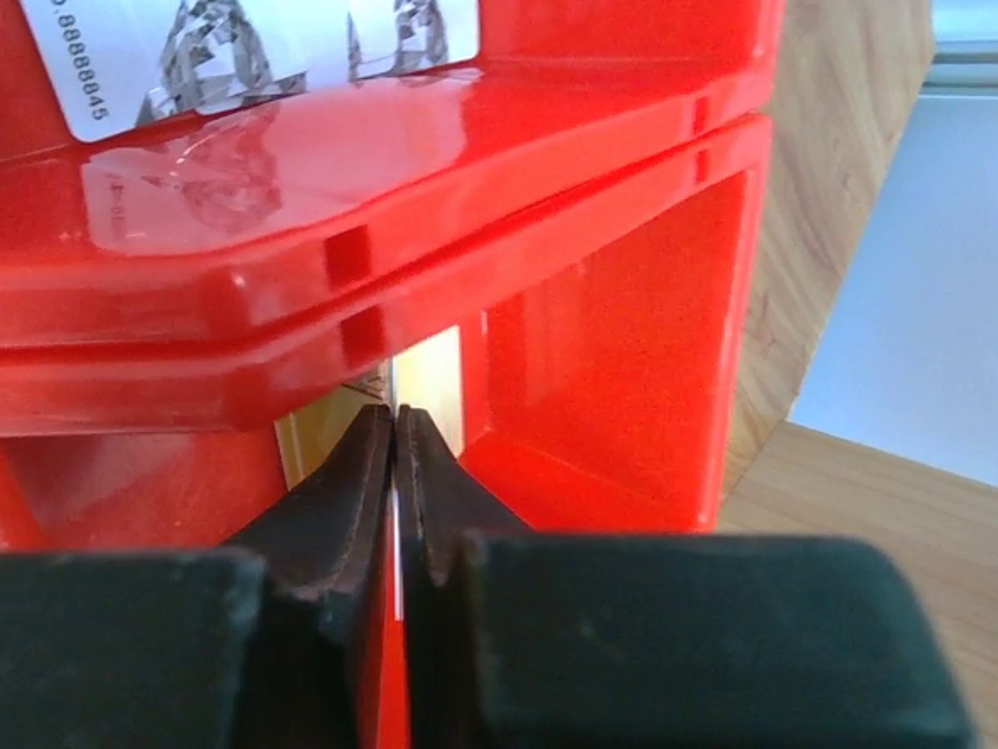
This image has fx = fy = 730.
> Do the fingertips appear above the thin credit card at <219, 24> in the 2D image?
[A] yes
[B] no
[B] no
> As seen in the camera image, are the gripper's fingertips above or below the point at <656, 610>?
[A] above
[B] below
[A] above
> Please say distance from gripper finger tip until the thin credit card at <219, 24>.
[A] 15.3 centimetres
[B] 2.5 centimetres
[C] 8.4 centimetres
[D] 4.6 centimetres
[C] 8.4 centimetres
